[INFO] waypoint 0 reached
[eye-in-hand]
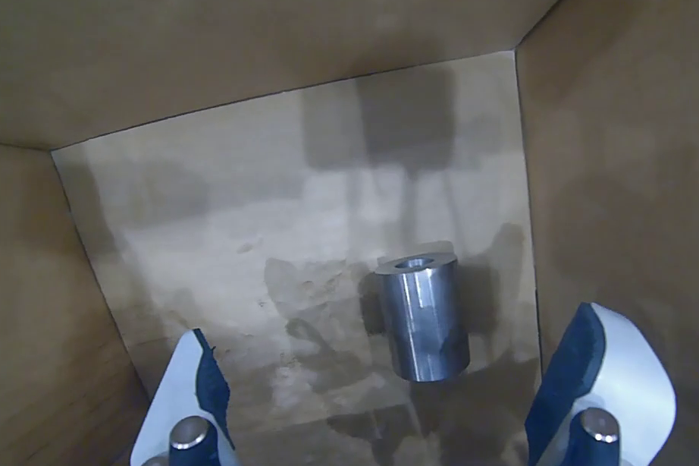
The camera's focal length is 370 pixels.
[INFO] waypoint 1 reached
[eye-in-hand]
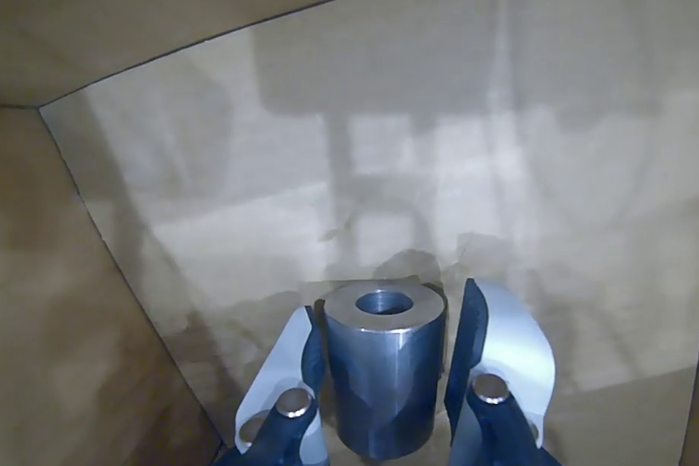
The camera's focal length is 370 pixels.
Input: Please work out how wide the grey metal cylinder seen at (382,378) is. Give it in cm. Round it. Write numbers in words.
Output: Three centimetres
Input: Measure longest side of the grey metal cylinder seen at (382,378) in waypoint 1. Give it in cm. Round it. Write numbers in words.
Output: Six centimetres
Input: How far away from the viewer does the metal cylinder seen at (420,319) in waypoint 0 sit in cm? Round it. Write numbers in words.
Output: Sixteen centimetres
